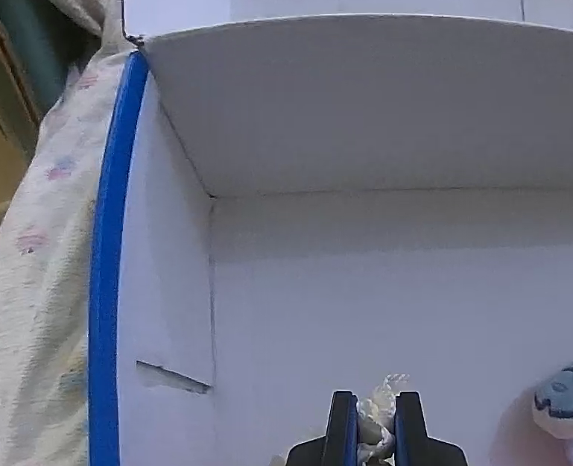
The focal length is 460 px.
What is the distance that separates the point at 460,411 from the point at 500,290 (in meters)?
0.069

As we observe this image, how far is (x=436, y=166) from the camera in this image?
230 mm

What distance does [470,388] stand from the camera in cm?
20.5

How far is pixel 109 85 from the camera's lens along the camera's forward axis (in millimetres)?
401

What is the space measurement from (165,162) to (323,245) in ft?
0.327

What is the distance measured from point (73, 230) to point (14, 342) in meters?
0.088

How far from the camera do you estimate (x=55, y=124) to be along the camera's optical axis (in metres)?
0.384

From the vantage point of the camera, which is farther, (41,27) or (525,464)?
(41,27)

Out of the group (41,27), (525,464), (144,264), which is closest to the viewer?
(144,264)

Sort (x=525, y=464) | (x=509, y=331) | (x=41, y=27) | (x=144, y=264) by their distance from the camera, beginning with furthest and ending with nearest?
1. (x=41, y=27)
2. (x=509, y=331)
3. (x=525, y=464)
4. (x=144, y=264)

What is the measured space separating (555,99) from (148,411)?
205 mm

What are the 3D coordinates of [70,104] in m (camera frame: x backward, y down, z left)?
(-0.390, -0.124, 0.208)

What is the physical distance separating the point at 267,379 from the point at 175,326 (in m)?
0.065

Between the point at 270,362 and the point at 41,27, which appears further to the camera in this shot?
the point at 41,27

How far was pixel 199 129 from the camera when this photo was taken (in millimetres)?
202

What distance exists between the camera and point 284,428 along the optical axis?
0.209m

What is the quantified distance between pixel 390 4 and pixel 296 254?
23.5cm

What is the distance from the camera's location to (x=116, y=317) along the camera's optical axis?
0.127 meters

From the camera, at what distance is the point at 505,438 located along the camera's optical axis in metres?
0.191

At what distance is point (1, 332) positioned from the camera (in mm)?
266

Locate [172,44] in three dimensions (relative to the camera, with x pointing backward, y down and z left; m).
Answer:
(-0.155, -0.069, 0.044)

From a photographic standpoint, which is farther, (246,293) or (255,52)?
(246,293)

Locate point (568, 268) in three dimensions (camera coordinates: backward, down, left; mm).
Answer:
(-222, 17, -157)
